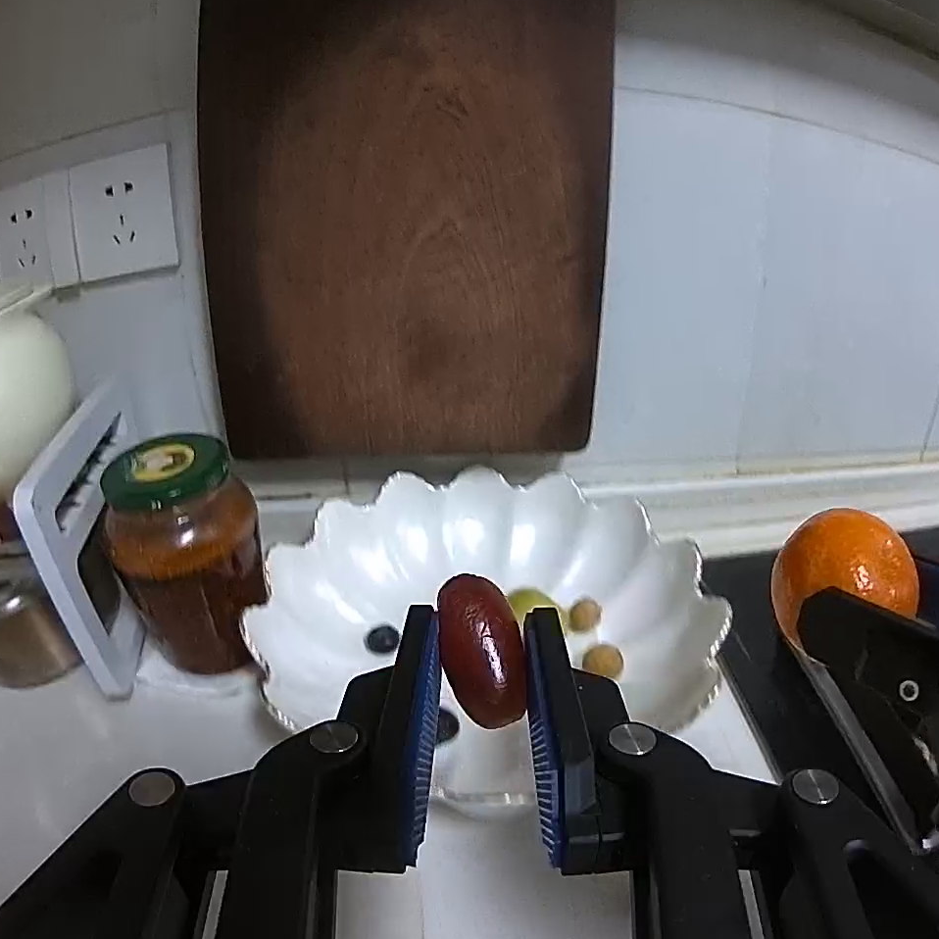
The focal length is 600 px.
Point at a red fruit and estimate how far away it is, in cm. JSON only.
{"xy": [479, 638], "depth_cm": 11.4}
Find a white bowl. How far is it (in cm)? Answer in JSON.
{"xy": [376, 559], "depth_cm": 42.8}
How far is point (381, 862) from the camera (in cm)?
6.8
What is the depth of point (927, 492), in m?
0.534
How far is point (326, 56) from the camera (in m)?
0.297
